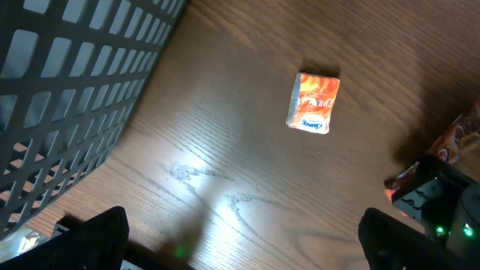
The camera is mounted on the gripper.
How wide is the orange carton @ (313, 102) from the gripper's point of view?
That'd be about 0.055 metres.
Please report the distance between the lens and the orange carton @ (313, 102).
Estimated at 0.315 metres.
